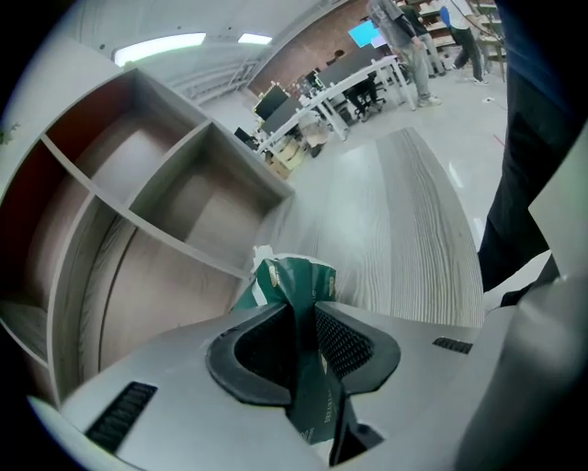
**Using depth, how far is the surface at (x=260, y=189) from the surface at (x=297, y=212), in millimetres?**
151 mm

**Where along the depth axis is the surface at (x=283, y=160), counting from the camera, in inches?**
102.1 in

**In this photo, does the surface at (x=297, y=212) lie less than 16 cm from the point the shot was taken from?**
no

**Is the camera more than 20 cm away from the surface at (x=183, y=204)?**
yes

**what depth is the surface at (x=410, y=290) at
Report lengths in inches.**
4.5 in

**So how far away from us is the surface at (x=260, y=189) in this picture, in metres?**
0.395 m

